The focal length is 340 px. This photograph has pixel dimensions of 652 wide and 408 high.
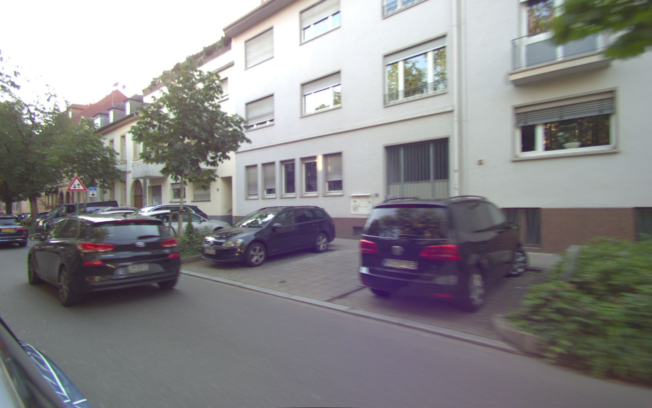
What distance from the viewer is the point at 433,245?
4.57 metres

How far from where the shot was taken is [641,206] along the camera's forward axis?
793 cm

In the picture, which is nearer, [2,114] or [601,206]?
[601,206]

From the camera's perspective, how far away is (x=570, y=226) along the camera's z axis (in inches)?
341

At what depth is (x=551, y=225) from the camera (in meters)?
8.95

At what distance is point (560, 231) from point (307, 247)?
6799mm

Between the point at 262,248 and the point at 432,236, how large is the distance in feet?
17.4

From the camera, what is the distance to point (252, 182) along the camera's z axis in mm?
17675

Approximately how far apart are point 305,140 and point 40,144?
21.1 m

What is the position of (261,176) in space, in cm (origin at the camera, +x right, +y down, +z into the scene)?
(-298, -127, 1696)

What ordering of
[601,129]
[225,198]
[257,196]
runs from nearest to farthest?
[601,129] < [257,196] < [225,198]

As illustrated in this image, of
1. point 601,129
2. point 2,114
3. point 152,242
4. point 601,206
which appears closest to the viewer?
point 152,242

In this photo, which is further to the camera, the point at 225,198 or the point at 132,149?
the point at 132,149

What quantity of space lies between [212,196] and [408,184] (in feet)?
40.7

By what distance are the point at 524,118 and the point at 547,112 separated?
1.81 ft

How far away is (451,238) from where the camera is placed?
453 centimetres

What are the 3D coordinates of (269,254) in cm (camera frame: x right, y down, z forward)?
(-138, 135, 914)

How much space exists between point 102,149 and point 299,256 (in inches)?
541

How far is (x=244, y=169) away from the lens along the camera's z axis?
17.9 metres

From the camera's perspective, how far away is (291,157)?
15.5m

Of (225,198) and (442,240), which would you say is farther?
(225,198)

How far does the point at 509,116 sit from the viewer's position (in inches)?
378

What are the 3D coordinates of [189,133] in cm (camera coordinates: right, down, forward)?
(-388, -198, 1000)
